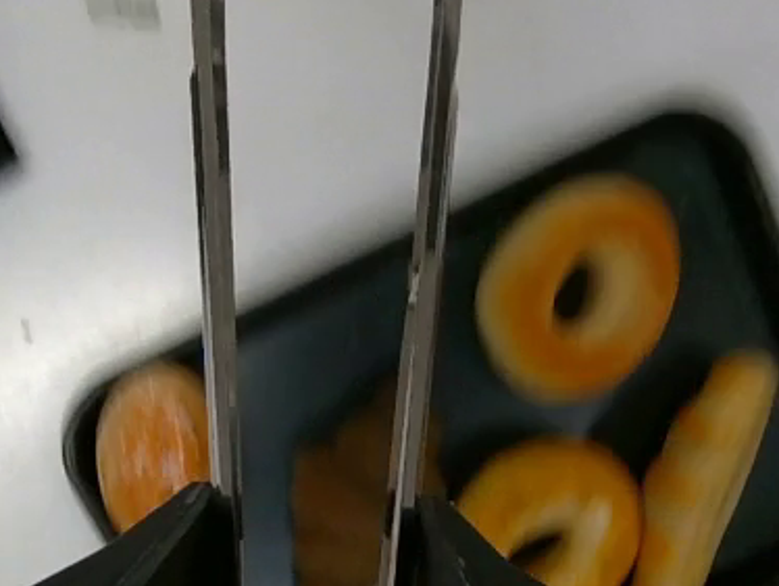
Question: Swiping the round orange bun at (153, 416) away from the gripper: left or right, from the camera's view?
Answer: left

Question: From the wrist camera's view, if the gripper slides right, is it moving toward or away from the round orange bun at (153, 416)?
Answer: away from

